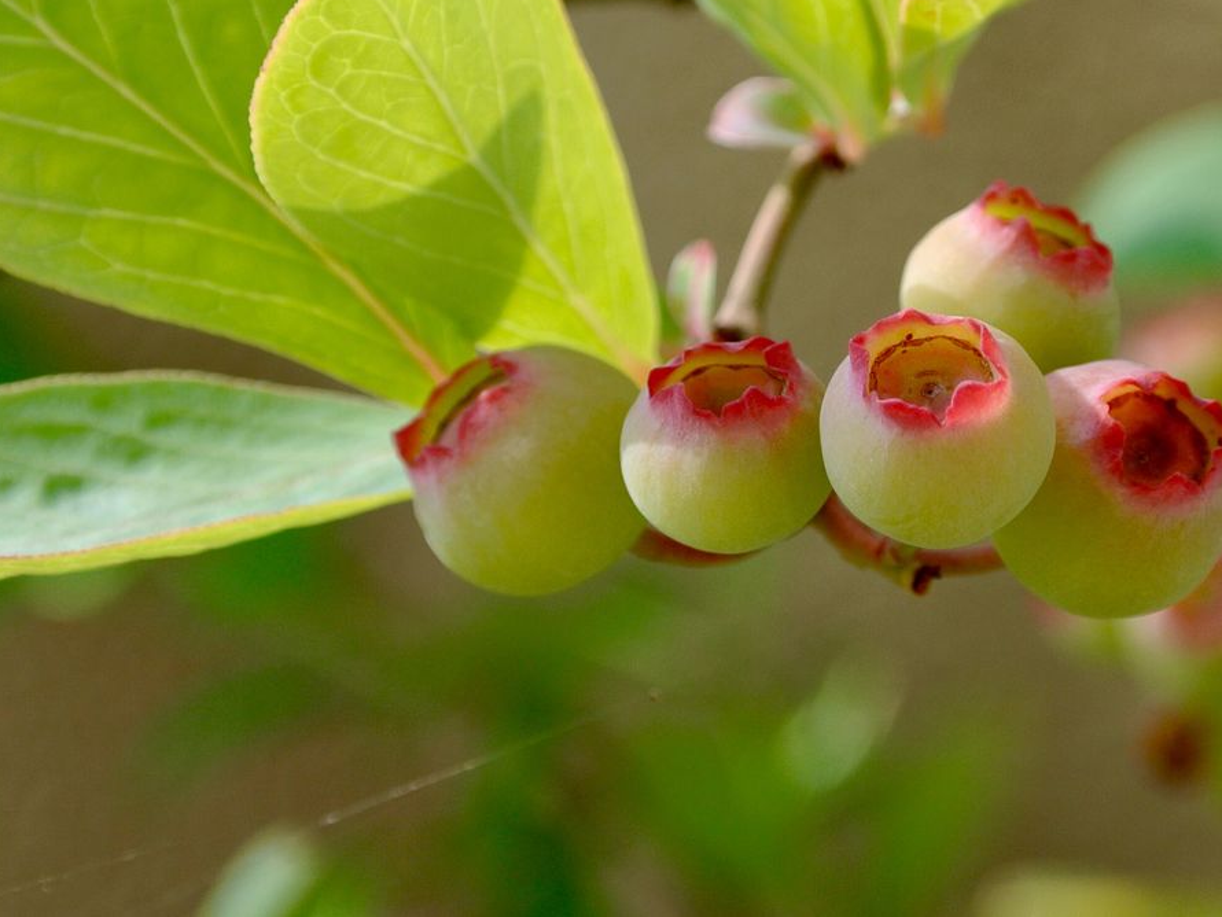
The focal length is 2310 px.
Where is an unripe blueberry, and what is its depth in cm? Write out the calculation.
Location: (1126, 492)
Opposite edges: (1082, 614), (1169, 376)
Apparent size = √((1169 - 1082)² + (614 - 376)²) = 253 px
True size ≈ 1.1 cm
Distance from the camera = focal length · true size / apparent size = 2310 · 1.1 / 253 = 10.0 cm
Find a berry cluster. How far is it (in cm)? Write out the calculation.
Location: (865, 441)
Opposite edges: (404, 461), (1221, 408)
Apparent size = √((1221 - 404)² + (461 - 408)²) = 819 px
True size ≈ 3.5 cm
Distance from the camera = focal length · true size / apparent size = 2310 · 3.5 / 819 = 9.9 cm
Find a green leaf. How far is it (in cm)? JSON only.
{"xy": [456, 136], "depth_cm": 10.5}
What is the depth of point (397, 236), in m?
0.11
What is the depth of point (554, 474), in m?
0.10
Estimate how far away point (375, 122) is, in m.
0.10
